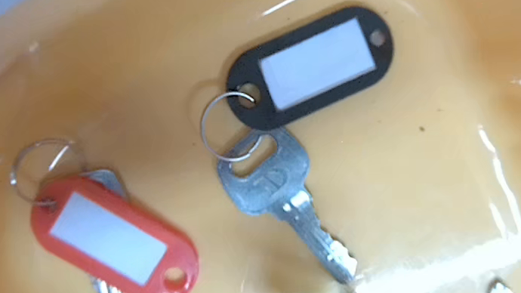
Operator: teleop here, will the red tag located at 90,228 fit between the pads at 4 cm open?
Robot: yep
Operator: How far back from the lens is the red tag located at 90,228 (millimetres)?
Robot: 141 mm
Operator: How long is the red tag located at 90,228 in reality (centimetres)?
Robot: 4.9 cm
